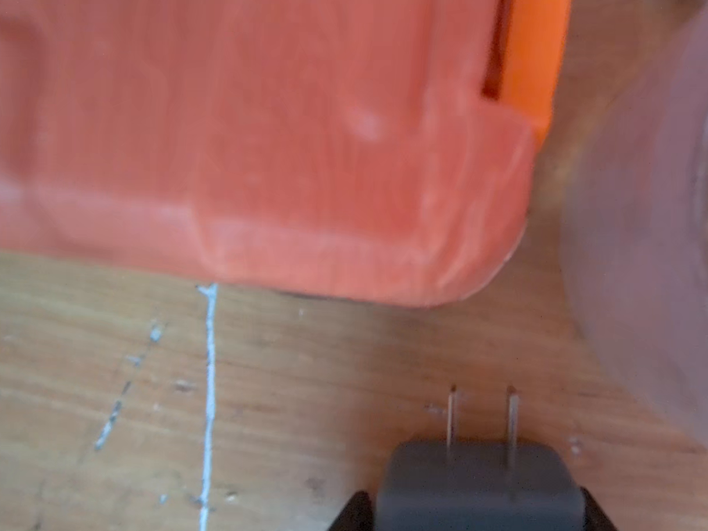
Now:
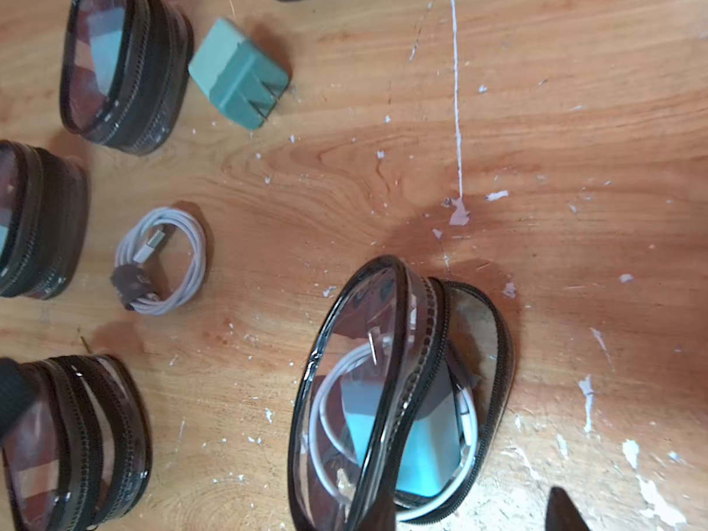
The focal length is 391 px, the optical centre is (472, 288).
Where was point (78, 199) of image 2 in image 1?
out of view
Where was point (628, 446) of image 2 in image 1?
out of view
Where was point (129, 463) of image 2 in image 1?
out of view
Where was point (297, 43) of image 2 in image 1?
out of view
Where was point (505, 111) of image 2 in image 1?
out of view
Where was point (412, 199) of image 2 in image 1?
out of view
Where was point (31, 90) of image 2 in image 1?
out of view
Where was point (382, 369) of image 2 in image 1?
out of view
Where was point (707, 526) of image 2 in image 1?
out of view
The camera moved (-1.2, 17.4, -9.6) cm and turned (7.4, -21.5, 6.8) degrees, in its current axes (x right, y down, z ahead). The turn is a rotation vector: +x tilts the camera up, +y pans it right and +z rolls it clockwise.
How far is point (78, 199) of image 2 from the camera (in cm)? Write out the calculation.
In image 1: out of view, so can't triangulate
Depth ≈ 29.1 cm
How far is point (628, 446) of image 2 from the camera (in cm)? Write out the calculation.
In image 1: out of view, so can't triangulate
Depth ≈ 15.9 cm
